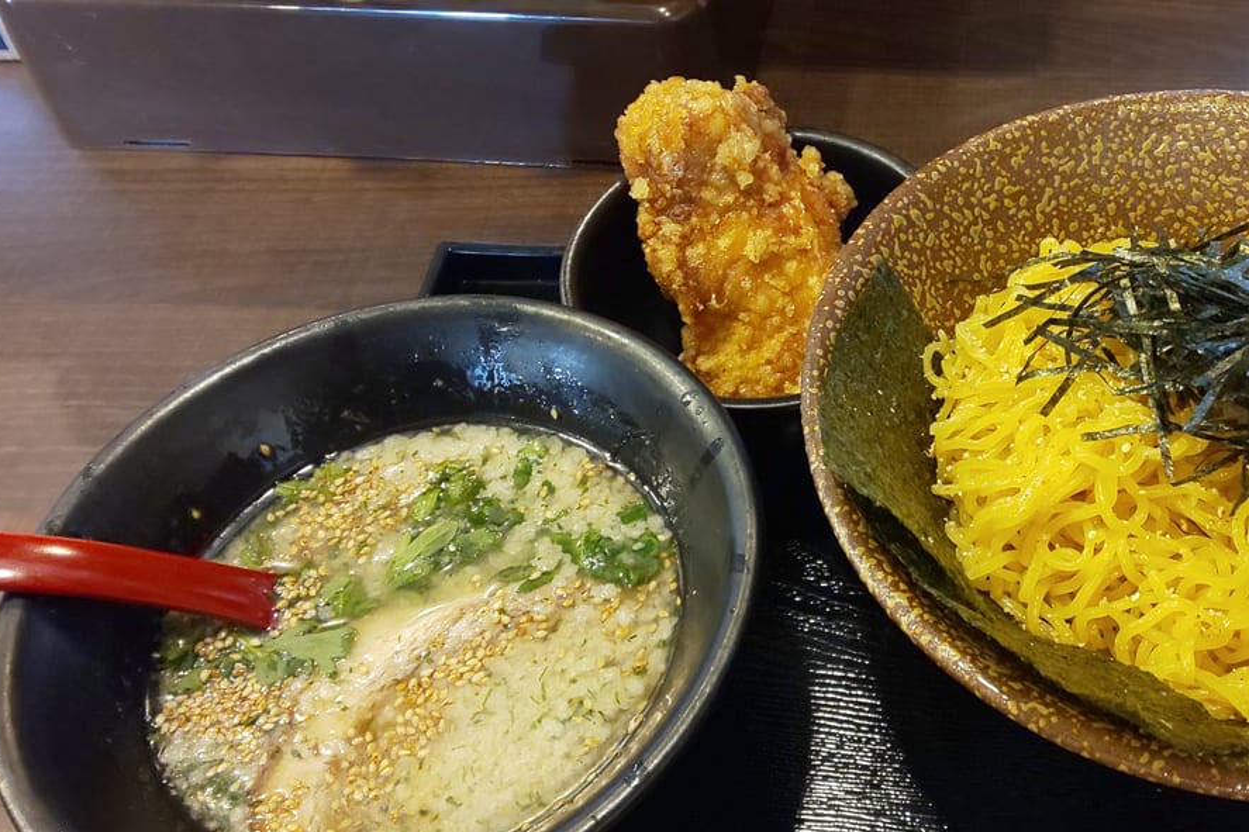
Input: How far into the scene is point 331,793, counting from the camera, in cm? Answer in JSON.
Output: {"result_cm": 28.4}
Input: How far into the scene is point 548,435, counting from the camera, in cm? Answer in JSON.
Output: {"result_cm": 34.6}
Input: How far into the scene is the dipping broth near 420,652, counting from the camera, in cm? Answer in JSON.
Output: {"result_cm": 30.3}
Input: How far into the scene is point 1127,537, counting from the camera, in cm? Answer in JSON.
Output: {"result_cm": 28.4}
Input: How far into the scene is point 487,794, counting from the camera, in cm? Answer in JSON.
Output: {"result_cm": 28.2}
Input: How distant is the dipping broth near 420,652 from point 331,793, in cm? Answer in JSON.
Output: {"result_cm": 3.8}
